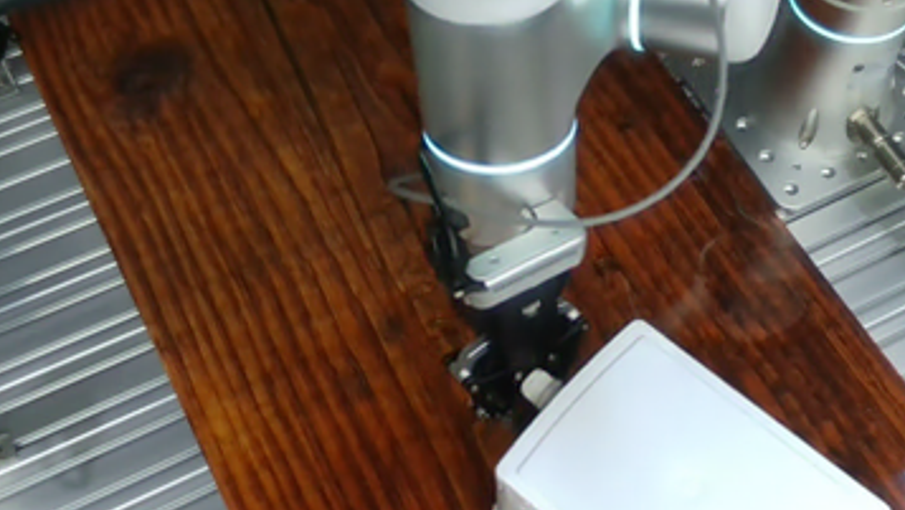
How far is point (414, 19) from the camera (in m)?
0.67
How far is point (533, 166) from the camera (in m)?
0.73
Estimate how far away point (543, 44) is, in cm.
66.6
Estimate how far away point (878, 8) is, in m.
1.04
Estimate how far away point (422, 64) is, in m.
0.69
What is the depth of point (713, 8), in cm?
72.3
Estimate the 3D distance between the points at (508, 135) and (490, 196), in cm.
5.3
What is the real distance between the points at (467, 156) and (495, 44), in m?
0.09
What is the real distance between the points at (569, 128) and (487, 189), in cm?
6.4
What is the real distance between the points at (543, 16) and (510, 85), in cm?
4.5
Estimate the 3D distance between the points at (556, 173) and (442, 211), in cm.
8.7
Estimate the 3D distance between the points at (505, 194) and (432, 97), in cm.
7.8
